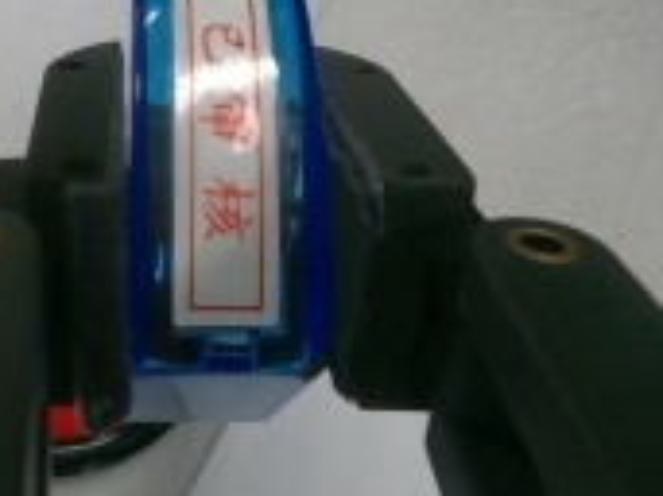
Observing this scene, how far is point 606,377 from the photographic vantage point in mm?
69

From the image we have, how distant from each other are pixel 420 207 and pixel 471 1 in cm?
17.8

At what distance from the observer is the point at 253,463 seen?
0.586ft

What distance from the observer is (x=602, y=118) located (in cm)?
24.3

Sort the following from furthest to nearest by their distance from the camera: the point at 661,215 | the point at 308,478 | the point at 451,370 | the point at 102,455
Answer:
the point at 661,215 > the point at 308,478 > the point at 102,455 > the point at 451,370

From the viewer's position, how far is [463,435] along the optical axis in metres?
0.086

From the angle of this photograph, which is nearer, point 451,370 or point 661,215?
point 451,370

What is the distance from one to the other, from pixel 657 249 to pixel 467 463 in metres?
0.162

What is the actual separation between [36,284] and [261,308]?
27 mm

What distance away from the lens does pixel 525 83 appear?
0.791 feet

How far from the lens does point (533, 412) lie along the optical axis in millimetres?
71

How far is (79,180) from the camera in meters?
0.079

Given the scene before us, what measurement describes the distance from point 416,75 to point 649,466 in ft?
0.593

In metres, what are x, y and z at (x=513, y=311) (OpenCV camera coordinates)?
(0.014, 0.005, 0.075)

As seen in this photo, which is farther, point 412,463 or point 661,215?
point 661,215

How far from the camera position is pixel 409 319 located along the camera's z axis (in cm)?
9.1

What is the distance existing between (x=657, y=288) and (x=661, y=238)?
0.56 inches

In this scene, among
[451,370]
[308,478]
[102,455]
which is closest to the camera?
[451,370]

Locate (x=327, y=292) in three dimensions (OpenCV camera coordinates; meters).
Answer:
(-0.001, 0.005, 0.094)

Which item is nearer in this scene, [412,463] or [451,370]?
[451,370]

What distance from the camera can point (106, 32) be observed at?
209 mm

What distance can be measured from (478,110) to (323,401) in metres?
0.092

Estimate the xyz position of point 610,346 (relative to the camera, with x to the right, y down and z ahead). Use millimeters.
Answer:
(21, 8, 72)
